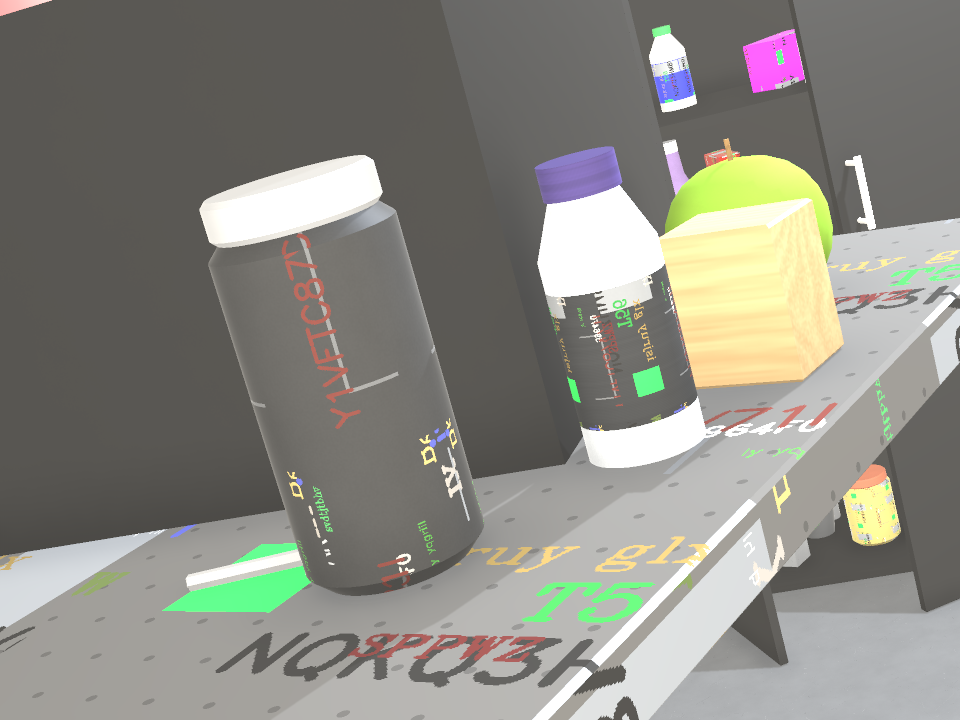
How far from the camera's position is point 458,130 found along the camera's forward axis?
1.903ft

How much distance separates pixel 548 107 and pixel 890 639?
1858 millimetres

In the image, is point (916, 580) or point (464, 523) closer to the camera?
point (464, 523)

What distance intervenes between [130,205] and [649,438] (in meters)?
0.226

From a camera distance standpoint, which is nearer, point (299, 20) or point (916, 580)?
point (299, 20)

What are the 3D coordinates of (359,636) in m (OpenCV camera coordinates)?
(-0.038, 0.087, 0.495)

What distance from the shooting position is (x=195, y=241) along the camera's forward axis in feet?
2.048

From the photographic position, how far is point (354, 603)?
52.4cm

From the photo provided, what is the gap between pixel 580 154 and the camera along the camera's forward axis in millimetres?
583

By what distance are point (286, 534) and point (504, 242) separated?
14.4cm

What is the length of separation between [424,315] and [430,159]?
0.272 feet

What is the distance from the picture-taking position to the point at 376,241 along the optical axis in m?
0.505

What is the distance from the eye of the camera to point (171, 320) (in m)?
0.638

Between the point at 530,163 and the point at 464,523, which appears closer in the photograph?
the point at 464,523

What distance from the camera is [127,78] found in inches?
24.06

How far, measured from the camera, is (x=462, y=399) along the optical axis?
24.10 inches

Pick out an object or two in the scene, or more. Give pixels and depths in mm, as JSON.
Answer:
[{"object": "block", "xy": [753, 294], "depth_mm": 626}]

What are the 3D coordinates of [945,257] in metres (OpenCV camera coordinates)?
(0.225, -0.049, 0.760)
